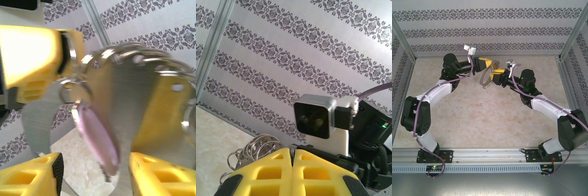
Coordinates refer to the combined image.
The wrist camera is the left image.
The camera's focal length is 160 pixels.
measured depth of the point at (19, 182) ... 2.8 inches
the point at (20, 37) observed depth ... 3.1 inches
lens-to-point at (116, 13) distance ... 24.9 inches
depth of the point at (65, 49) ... 3.0 inches
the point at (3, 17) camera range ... 5.3 inches
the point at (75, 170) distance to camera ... 19.8 inches
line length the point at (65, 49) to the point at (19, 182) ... 2.6 inches
